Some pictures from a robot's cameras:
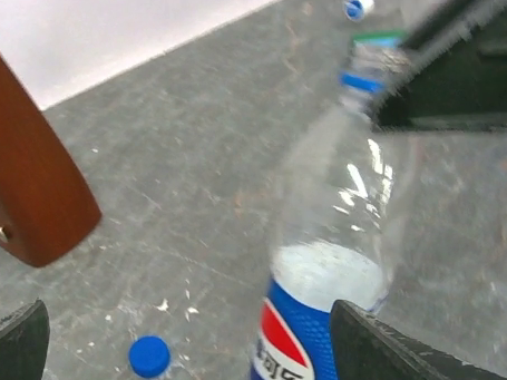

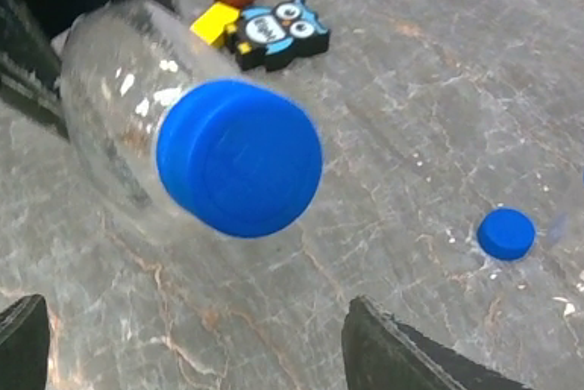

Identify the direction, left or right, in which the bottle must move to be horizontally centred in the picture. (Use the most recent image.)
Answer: right
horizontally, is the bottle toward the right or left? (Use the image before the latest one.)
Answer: right
